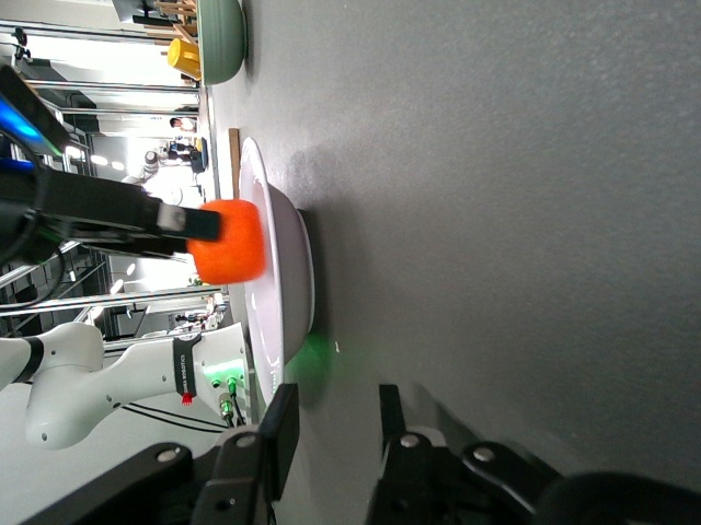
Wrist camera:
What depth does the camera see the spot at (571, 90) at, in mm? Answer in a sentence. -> Seen from the camera, the spot at (571, 90) lies at a depth of 90 mm.
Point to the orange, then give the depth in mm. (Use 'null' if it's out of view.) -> (228, 240), 319 mm
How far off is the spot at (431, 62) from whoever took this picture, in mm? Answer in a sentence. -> The range from the camera to the spot at (431, 62) is 140 mm.
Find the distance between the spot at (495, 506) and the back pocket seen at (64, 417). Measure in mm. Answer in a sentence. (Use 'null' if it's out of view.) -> null
